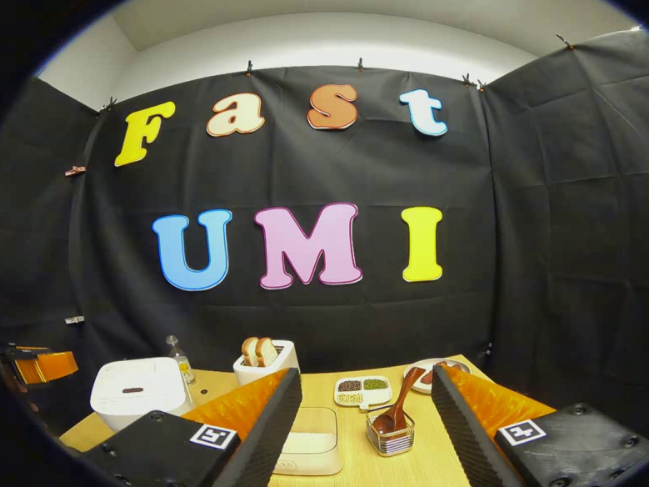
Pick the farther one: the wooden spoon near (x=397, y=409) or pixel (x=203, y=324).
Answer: Pixel (x=203, y=324)
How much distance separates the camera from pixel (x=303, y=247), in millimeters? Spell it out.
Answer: Eight hundred eighty-five millimetres
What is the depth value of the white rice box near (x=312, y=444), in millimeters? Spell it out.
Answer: Four hundred eight millimetres
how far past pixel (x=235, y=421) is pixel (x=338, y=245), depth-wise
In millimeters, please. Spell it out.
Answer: Eight hundred thirteen millimetres
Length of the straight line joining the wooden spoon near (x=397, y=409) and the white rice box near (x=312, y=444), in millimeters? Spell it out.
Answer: Two hundred fifteen millimetres
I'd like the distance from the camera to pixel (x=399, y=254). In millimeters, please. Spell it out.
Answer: Nine hundred eight millimetres
